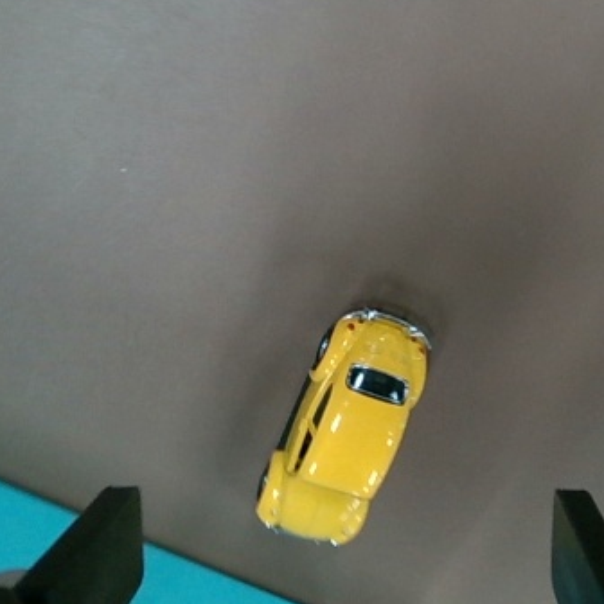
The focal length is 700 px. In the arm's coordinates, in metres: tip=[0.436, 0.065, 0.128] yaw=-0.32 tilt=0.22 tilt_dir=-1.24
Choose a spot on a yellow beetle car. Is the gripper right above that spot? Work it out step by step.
Yellow beetle car: at (329, 461)
Going straight down, the gripper lands at: (329, 329)
Error right in the picture ≈ -0.003 m
Error up in the picture ≈ -0.042 m
Picture right, in the arm's axes = (cos(yaw), sin(yaw)) = (cos(-0.32), sin(-0.32)) = (0.949, -0.315)
Picture up, in the arm's axes = (-sin(yaw), cos(yaw)) = (0.315, 0.949)
Move = error right · picture right + error up · picture up = -0.003 · (0.949, -0.315) + (-0.042) · (0.315, 0.949) = (-0.016, -0.039) m
New position = tip + move = (0.436, 0.065) + (-0.016, -0.039) = (0.420, 0.026) m
Length of the move = √((-0.016)² + (-0.039)²) = 0.042 m
Lined up (within 0.02 m)? 0.042 ≥ 0.02, so no
